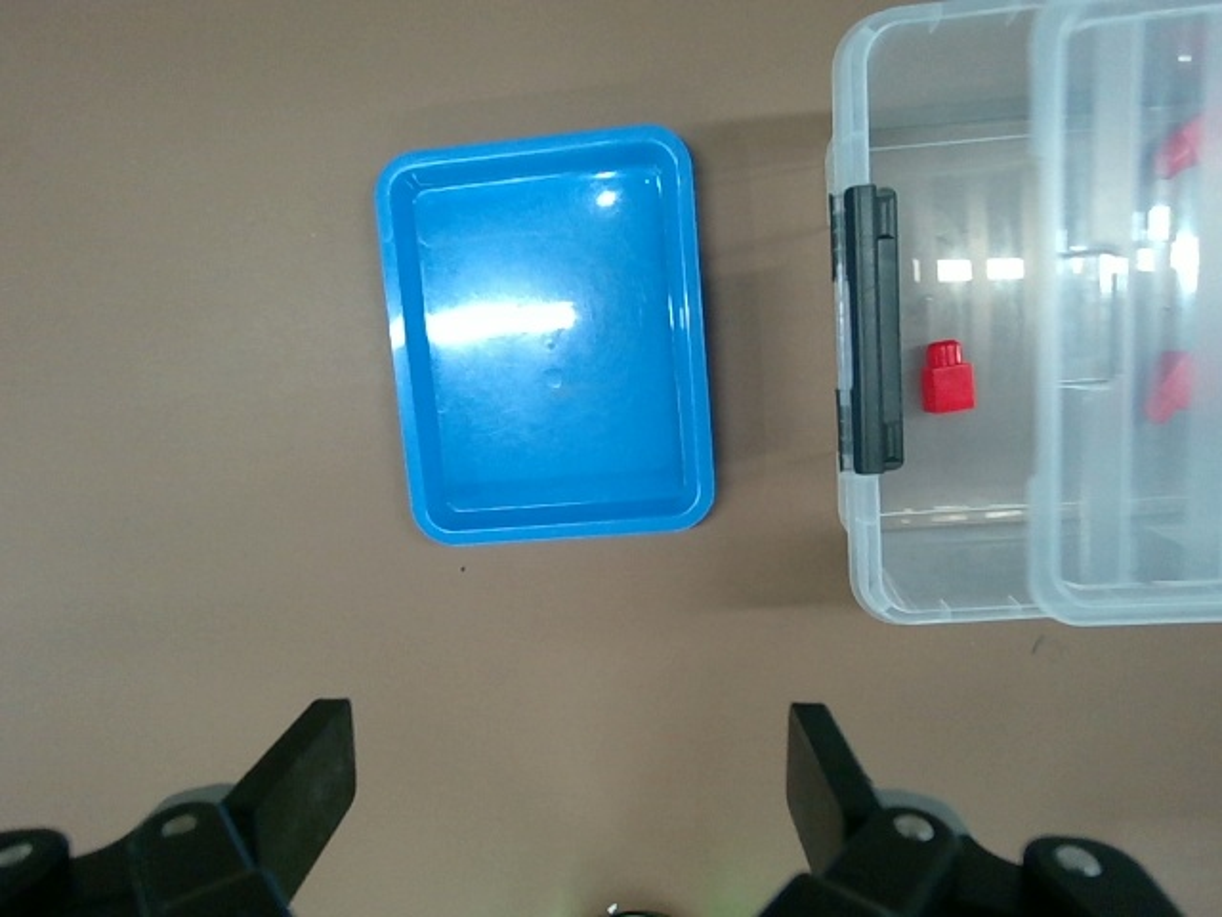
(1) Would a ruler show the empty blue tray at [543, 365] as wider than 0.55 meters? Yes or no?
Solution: no
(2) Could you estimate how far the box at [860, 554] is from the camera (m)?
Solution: I'd say 0.48 meters.
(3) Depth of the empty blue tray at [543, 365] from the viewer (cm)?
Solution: Estimated at 65 centimeters.
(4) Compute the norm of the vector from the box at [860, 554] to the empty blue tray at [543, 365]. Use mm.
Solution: I get 312 millimeters.
